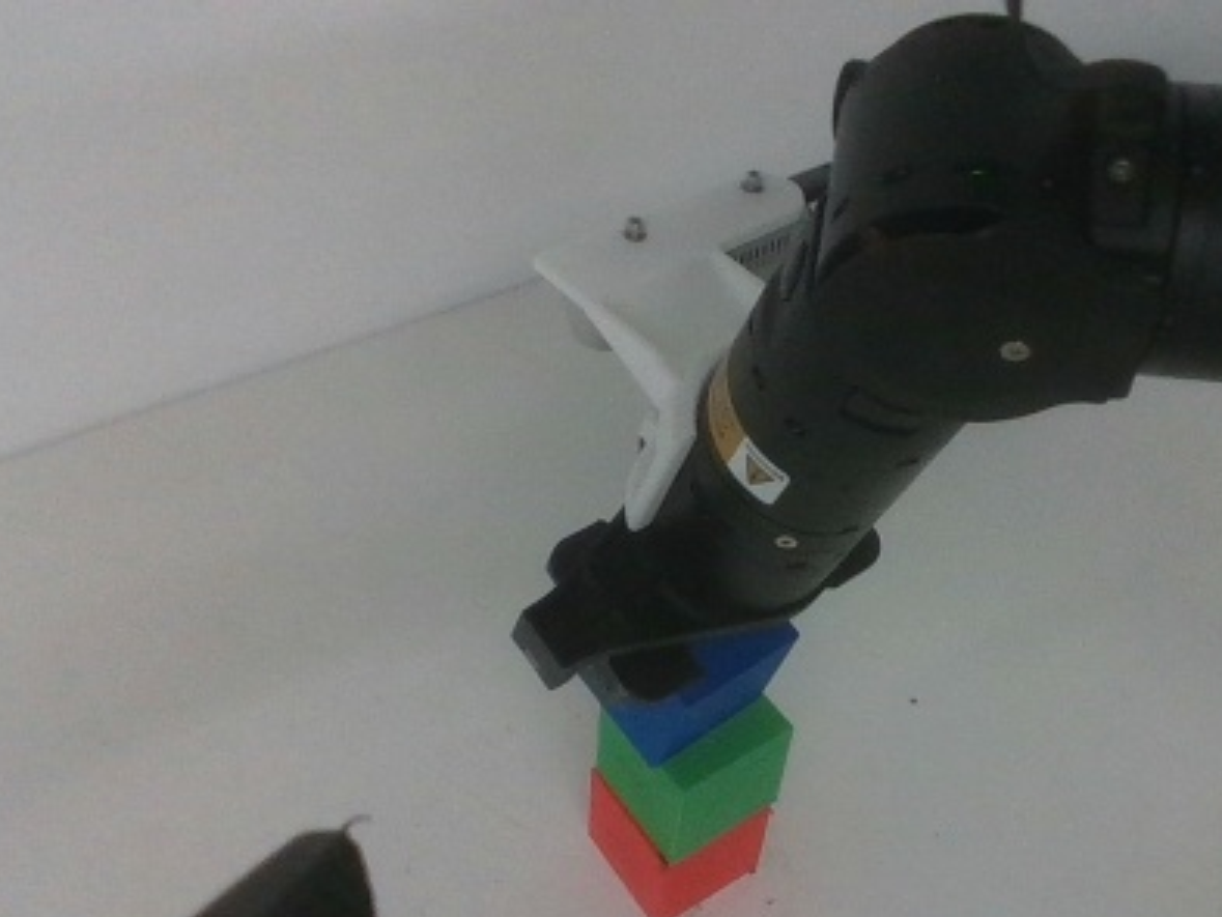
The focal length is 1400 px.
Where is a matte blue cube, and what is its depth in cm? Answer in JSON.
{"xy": [741, 657], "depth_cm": 44.9}
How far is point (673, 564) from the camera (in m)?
0.38
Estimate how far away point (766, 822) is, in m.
0.54
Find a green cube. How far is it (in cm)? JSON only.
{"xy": [691, 794], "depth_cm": 47.9}
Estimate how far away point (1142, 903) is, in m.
0.58
